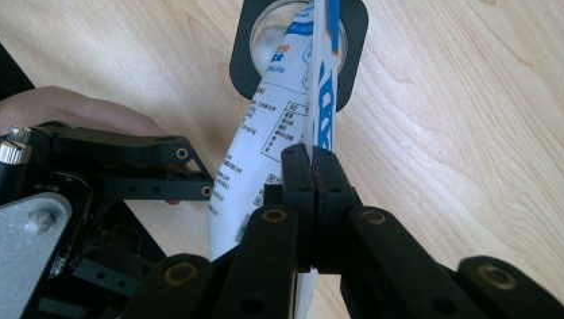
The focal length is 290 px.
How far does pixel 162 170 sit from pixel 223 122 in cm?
11.7

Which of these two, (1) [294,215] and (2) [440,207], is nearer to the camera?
(1) [294,215]

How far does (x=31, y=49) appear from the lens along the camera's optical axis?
242mm

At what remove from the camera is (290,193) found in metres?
0.079

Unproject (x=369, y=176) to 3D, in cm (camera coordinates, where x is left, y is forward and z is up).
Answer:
(-7.8, 26.3, -1.5)

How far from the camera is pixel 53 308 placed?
0.424 feet

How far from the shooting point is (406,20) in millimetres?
251

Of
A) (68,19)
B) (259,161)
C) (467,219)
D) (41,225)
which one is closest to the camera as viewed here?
(41,225)

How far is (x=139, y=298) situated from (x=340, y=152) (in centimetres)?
22.5

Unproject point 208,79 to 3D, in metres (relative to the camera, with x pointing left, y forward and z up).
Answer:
(0.063, 0.249, 0.068)

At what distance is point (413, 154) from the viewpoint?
0.262m

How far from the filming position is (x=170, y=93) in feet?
0.817

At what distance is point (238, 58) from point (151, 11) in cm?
12.8

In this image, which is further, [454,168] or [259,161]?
[454,168]

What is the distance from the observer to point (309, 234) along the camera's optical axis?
8.2cm

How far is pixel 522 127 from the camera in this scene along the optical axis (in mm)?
264

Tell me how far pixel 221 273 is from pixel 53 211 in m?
0.047

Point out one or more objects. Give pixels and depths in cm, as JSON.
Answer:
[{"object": "pouch", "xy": [266, 166], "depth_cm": 12.7}, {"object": "jar", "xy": [266, 38], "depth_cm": 17.1}, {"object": "black holder", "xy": [242, 72], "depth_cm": 17.0}]
